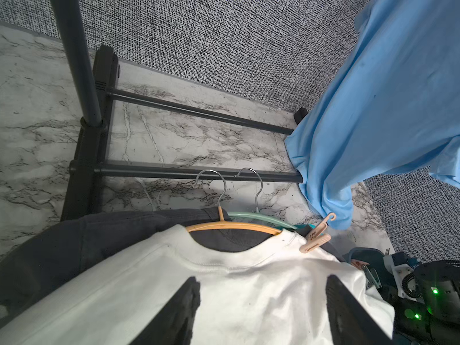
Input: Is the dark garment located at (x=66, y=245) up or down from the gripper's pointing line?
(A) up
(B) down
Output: (B) down
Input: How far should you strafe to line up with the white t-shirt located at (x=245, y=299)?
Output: 16 mm left
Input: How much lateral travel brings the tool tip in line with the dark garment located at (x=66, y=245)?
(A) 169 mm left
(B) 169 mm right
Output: (A) 169 mm left
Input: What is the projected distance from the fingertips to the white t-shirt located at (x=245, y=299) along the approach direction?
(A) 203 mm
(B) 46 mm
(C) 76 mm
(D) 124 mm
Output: (C) 76 mm
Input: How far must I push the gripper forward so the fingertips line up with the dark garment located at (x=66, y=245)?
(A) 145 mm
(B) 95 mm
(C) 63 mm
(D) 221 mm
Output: (C) 63 mm
